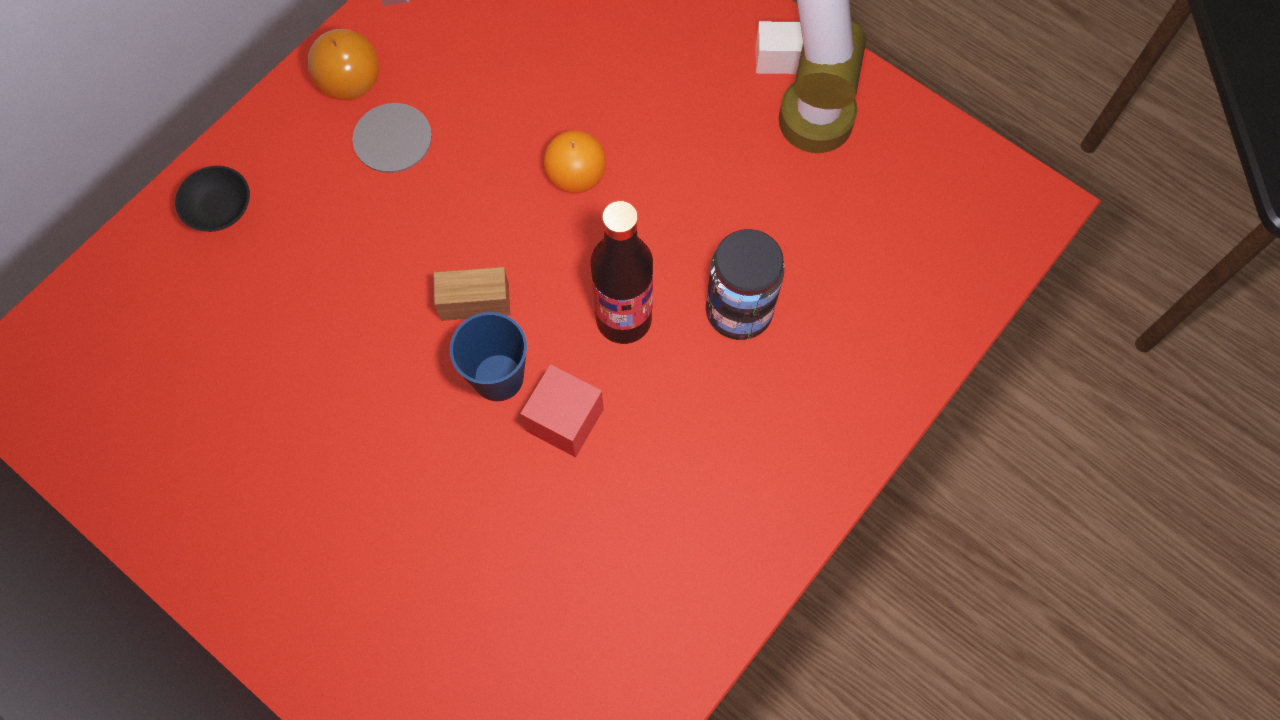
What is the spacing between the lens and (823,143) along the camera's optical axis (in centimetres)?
129.8

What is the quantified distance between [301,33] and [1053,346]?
1.31m

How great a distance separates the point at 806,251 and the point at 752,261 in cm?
16.4

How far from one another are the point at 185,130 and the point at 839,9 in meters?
1.07

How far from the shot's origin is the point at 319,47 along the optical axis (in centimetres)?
129.1

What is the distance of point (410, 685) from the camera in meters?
1.12

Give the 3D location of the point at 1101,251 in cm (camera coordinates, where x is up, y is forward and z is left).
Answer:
(18.6, 201.3, -79.0)

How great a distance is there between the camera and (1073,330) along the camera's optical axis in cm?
196.2

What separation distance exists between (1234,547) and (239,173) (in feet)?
5.09

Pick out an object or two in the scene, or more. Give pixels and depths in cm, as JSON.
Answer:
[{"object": "jar", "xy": [744, 284], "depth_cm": 112.6}, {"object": "block", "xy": [471, 293], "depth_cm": 121.2}]

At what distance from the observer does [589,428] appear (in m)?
1.19

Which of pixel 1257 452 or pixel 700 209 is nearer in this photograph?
pixel 700 209

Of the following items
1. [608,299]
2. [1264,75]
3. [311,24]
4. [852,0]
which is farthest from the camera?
[852,0]

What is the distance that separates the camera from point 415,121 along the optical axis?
52.47 inches

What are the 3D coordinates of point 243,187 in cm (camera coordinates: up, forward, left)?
(18.9, 129.0, 43.5)

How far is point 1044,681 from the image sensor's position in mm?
1762

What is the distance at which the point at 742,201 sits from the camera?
4.267ft
